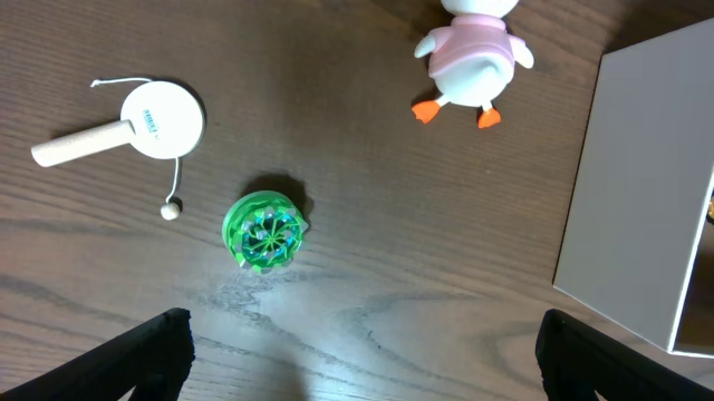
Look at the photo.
Going by the photo, to move the pink-and-white toy @ 474,50 to where the green toy @ 263,222 is, would you go right or left?
Left
With the green toy @ 263,222 as the reference, is the pink-and-white toy @ 474,50 down or up on screen?
Up
Quick check: is the green toy @ 263,222 too wide for fingers that open to 0.086 meters? Yes or no?
No
